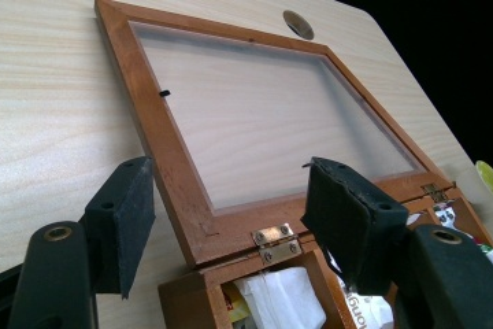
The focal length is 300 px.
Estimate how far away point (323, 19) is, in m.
0.419
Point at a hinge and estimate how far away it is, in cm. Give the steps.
Pixel: (275, 239)
Opposite edges: (272, 228), (282, 260)
Apparent span = √((282 - 272)² + (260 - 228)²) = 34 px
Physical span ≈ 1.5 cm
Depth = focal length · physical span / apparent span = 300 · 1.5 / 34 = 13.2 cm
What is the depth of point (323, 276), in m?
0.140
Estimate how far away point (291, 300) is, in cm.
13.4
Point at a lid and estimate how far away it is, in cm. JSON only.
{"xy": [252, 103], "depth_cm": 25.5}
